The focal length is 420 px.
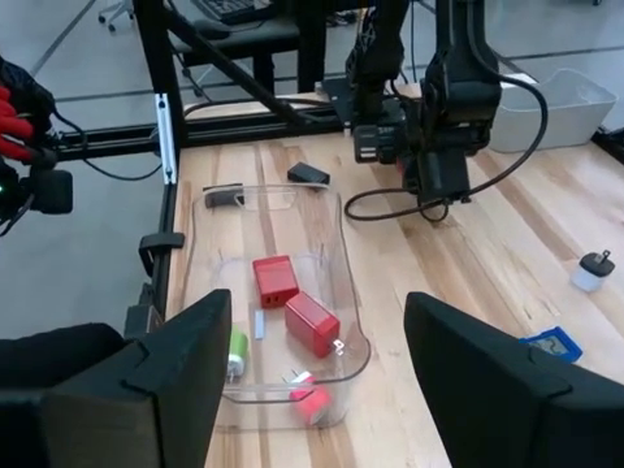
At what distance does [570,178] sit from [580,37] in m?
3.924

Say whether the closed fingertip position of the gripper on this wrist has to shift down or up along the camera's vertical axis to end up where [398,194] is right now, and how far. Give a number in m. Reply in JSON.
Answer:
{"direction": "up", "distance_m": 0.081}

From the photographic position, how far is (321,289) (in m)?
0.523

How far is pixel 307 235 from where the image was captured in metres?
0.595

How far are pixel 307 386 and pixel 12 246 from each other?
6.697ft

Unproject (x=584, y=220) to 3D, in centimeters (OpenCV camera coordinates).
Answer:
(38.4, -1.9, 62.4)

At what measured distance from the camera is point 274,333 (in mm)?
472

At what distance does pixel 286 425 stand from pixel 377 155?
41.0cm

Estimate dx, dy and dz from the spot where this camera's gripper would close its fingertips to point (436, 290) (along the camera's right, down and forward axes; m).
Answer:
(0.148, 0.050, 0.415)

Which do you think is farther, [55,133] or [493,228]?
[55,133]

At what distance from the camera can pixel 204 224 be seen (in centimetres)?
61.2

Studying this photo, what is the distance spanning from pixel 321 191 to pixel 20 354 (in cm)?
53.7

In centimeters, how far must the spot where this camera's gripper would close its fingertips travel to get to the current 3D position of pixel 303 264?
44.5

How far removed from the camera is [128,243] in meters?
1.851

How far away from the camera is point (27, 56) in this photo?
11.039ft

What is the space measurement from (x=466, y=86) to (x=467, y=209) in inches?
9.13

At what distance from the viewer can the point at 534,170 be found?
0.715m

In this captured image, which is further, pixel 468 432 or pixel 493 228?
pixel 493 228

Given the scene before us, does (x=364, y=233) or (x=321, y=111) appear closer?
(x=364, y=233)

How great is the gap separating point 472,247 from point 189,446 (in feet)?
1.834

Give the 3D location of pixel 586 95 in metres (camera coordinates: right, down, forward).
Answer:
(0.482, -0.244, 0.777)

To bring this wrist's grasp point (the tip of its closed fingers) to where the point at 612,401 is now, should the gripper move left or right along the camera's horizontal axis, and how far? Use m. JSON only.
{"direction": "right", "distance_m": 0.039}

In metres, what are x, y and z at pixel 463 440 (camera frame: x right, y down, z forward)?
(0.028, 0.039, 0.081)

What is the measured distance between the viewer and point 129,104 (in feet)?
9.184

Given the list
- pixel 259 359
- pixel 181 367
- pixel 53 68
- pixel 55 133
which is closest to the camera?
pixel 181 367

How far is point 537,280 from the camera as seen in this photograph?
53.9cm

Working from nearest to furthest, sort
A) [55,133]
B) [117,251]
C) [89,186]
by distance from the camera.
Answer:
[55,133] < [117,251] < [89,186]
